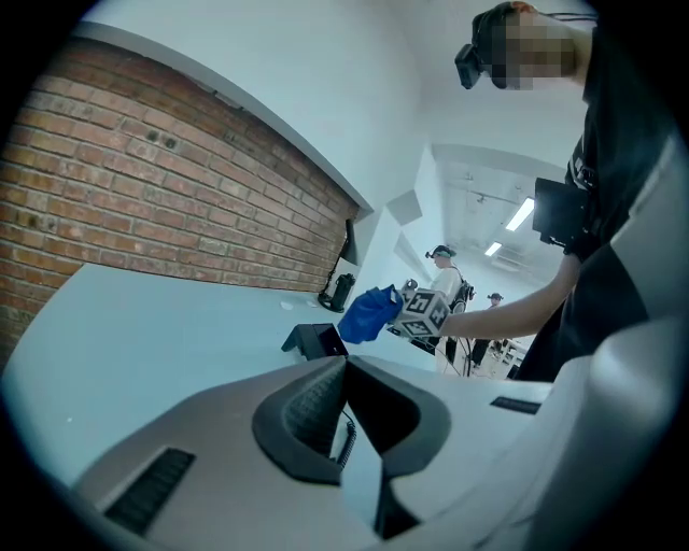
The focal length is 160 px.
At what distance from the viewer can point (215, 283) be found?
57.2 cm

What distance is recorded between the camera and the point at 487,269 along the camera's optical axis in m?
4.391

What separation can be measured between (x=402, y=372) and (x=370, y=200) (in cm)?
104.9

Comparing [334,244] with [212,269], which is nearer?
[212,269]

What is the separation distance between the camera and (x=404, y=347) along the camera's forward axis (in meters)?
0.760

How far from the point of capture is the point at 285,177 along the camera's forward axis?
652 millimetres

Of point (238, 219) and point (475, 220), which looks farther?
point (475, 220)

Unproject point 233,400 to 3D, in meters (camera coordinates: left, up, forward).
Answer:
(0.047, -0.053, 0.050)

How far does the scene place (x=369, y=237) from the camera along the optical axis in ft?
3.544

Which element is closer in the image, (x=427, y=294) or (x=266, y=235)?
(x=427, y=294)

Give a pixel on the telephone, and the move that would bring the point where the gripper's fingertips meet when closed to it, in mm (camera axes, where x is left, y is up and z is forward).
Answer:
[313, 340], offset (78, -96, 239)

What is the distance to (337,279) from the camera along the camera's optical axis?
2.957ft

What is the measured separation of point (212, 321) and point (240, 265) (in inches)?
13.26

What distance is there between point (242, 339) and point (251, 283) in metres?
0.411

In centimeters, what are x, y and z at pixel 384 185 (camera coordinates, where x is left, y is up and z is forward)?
(-27.8, 62.1, 103.3)

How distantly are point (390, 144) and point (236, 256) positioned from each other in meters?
1.159

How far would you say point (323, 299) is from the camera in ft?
3.056

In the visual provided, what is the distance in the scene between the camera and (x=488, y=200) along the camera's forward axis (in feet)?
8.059
